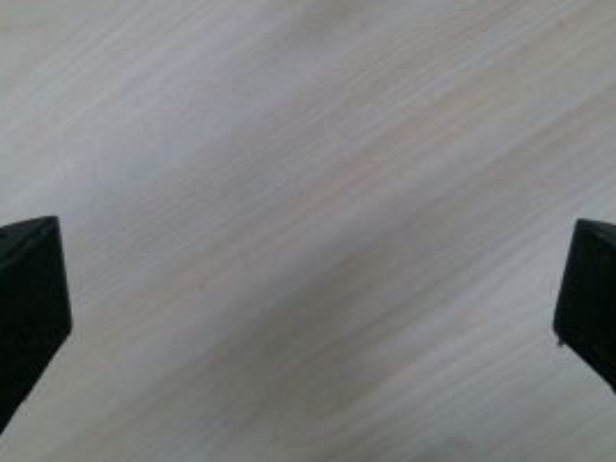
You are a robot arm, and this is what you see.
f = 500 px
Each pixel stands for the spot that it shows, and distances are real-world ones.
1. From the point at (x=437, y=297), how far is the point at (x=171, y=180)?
about 9.6 cm
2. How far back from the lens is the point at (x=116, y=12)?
about 17.1 cm
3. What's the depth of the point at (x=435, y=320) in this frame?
about 16.2 cm
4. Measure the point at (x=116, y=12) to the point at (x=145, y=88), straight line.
about 3.0 cm
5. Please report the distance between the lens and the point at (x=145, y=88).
about 16.9 cm
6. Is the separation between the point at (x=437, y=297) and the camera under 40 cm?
yep
